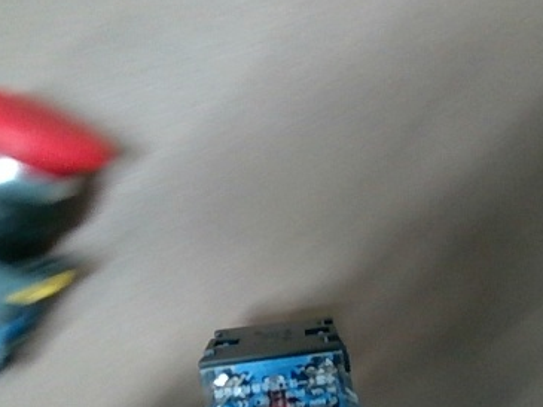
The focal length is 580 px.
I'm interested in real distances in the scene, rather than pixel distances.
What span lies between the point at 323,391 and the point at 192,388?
0.210ft

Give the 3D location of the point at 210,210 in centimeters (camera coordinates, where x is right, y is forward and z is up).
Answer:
(-1.8, 17.4, -0.2)

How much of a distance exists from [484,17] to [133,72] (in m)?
0.104

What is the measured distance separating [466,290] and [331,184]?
0.054 m

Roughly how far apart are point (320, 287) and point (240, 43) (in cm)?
7.6

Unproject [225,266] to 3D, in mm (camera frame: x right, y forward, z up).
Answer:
(-14, 175, -19)

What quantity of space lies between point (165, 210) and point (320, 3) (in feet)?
0.248

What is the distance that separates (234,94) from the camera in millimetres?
171

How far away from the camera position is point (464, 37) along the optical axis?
0.556 ft

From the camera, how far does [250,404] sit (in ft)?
0.420

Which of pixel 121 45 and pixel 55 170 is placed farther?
pixel 121 45

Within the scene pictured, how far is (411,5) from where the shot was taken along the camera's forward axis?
0.554ft

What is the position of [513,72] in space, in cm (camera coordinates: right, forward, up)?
(7.3, 17.0, 4.0)

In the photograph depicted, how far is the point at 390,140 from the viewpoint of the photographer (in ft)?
0.564

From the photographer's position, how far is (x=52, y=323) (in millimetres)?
177

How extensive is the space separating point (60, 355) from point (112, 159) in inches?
2.43

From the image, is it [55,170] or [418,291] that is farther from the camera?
[418,291]

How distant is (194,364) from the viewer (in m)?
0.178

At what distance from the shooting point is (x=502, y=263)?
0.174 metres

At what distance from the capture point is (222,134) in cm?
17.2
